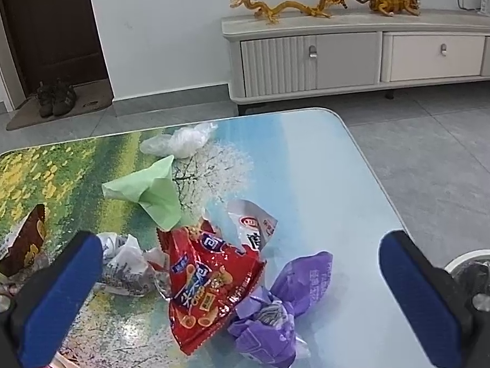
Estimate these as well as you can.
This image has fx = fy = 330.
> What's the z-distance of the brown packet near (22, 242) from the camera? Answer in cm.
26.2
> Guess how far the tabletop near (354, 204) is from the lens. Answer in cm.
31.1
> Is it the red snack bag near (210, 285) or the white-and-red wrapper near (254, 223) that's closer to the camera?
red snack bag
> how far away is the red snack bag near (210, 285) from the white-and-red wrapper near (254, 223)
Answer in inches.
3.1
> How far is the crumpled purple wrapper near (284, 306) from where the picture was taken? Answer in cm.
19.3
